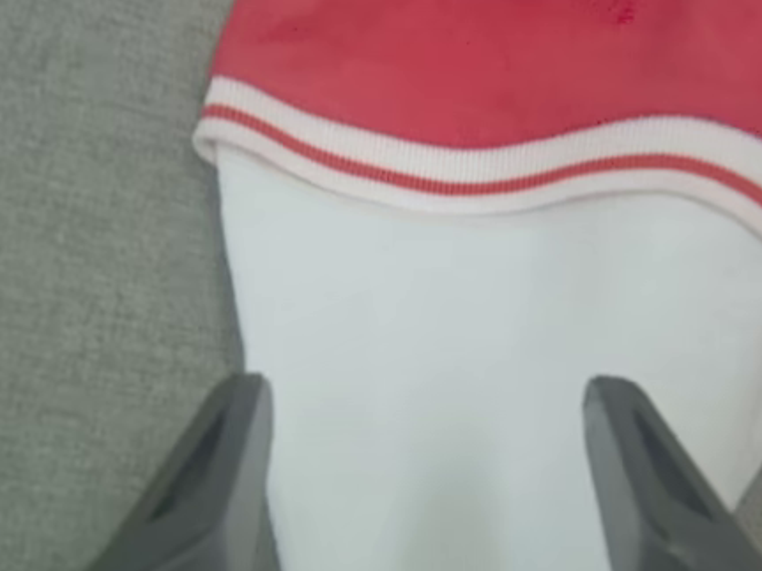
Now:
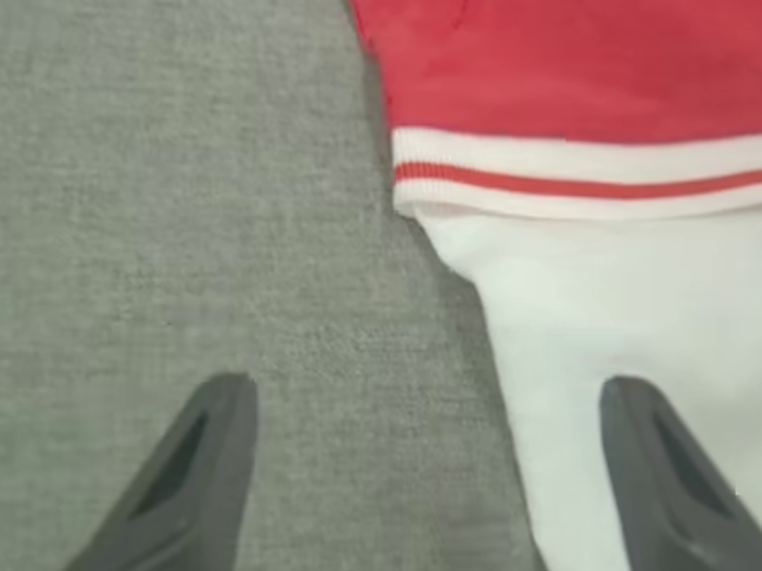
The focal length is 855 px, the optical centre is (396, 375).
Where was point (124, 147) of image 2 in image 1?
[124, 173]
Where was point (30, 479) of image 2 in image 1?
out of view
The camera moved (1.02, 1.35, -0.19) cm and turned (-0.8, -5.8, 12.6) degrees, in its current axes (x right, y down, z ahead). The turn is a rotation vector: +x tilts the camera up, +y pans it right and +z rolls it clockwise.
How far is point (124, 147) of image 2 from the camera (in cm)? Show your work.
In image 1: (124, 173)
Lens distortion: small
With the camera's turn undone = (124, 173) rotated by (0.8, 5.8, -12.6) degrees = (178, 220)
Disparity in y = 220 - 147 = 73 px
Pixels from centre = 220 - 375 = -155 px
Depth = (focal length · move down - pixels from centre · move ahead) / disparity = (855 · 1.35 - (-155) · (-0.19)) / 73 = (1154.25 - 29.45) / 73 = 1124.8 / 73 = 15.4 cm
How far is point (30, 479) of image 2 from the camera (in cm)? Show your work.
In image 1: out of view, so can't triangulate
Depth ≈ 12.4 cm
